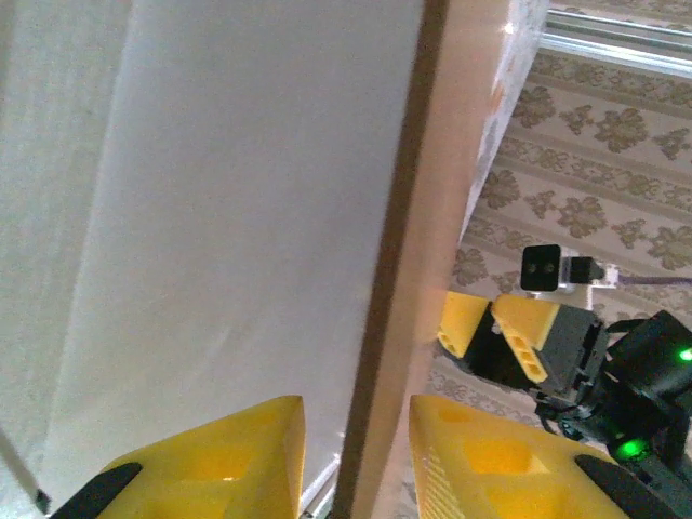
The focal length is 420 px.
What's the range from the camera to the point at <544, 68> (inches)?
26.6 in
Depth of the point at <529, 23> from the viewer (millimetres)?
456 mm
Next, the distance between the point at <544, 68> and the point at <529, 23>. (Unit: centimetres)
25.5 cm
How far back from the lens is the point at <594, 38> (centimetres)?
62.4 cm
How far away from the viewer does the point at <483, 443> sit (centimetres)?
7.1 cm
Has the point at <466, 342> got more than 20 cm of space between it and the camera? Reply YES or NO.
YES
